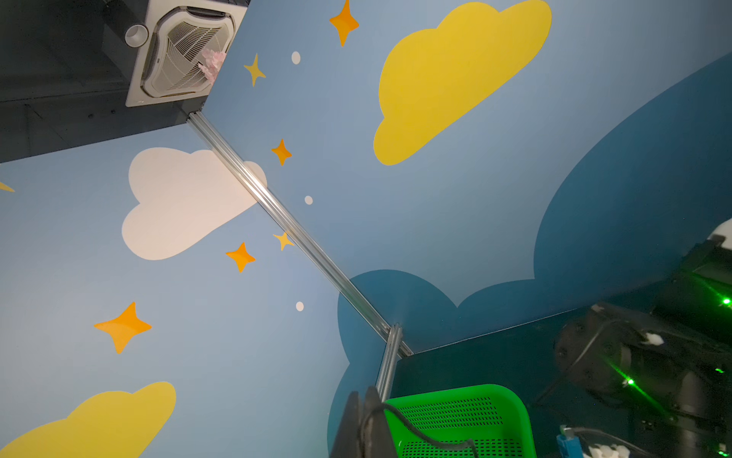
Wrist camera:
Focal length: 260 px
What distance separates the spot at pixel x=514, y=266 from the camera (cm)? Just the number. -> 64.3
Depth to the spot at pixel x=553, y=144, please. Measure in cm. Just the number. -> 50.2
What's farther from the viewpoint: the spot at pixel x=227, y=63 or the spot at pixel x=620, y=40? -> spot at pixel x=227, y=63
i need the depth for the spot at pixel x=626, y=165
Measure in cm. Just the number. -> 48.3
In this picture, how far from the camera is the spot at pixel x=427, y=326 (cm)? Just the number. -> 82.5
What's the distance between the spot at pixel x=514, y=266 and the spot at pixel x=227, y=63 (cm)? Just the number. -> 84.2
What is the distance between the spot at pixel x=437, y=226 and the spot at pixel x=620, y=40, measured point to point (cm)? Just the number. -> 41.8
